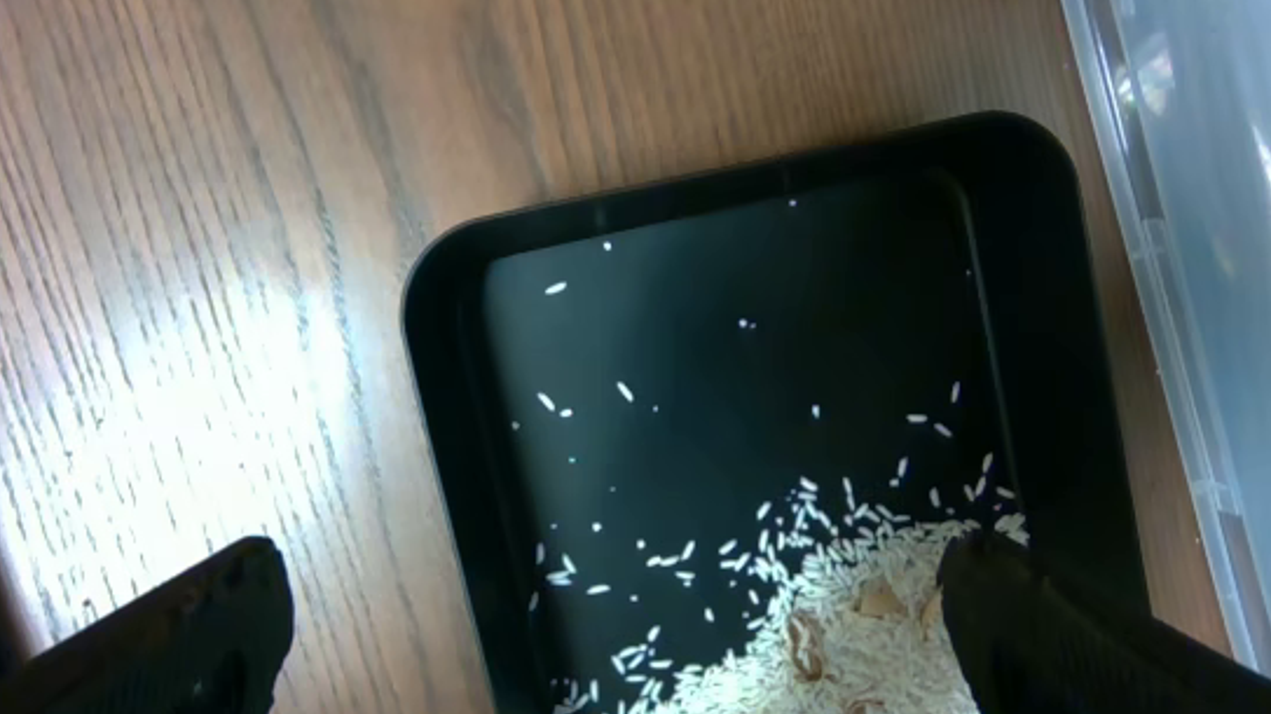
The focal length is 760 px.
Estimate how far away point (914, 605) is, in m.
0.250
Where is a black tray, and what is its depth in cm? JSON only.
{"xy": [895, 253], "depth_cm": 24.6}
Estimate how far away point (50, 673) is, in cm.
6.2
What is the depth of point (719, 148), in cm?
24.3
